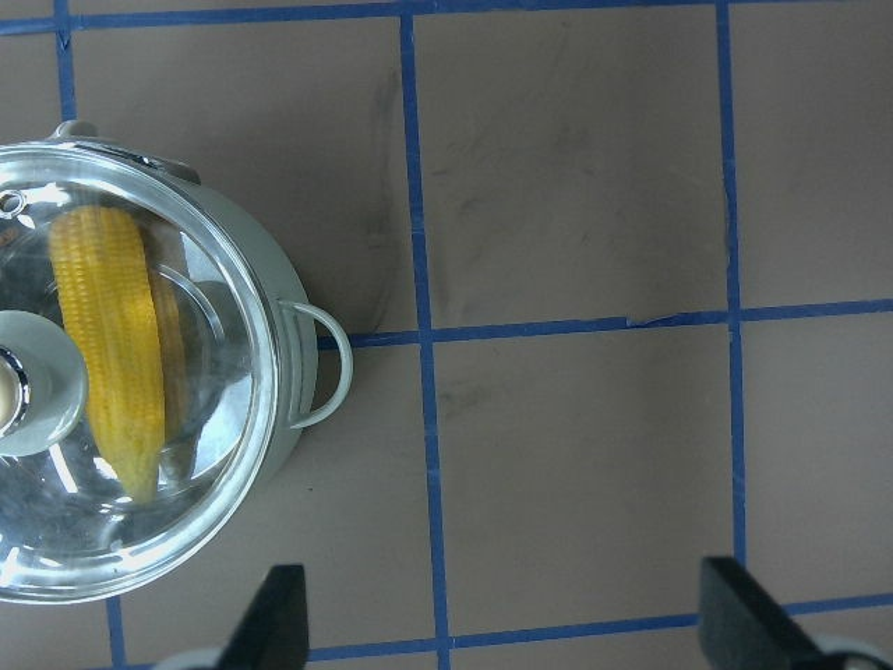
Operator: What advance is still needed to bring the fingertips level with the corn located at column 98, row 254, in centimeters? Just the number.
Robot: 22.2
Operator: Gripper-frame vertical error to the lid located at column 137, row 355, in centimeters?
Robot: 2.6 up
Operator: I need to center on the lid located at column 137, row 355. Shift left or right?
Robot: left
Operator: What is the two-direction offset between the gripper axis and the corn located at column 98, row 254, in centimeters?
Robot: 21.6 to the left, then 8.5 up
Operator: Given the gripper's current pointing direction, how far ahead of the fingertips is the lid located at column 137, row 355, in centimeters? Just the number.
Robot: 22.7
